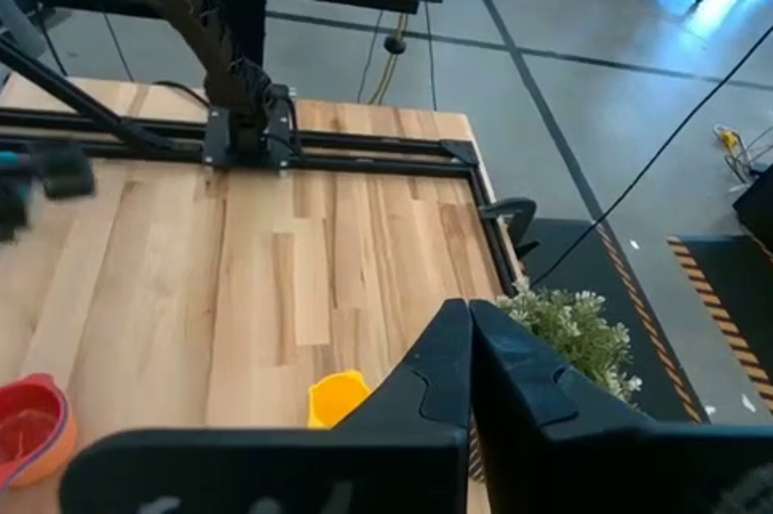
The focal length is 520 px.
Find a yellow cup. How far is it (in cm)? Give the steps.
Pixel: (339, 393)
Edges: (309, 415), (363, 379)
Apparent size = sqrt((363 - 309)^2 + (415 - 379)^2) = 65 px
Actual size: about 7.0 cm
Distance = focal length * actual size / apparent size = 520 * 7.0 / 65 = 56.0 cm
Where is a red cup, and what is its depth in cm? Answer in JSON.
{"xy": [13, 441], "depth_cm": 47.0}
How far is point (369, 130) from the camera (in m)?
0.93
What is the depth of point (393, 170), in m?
0.86
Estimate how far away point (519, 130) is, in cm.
263.7
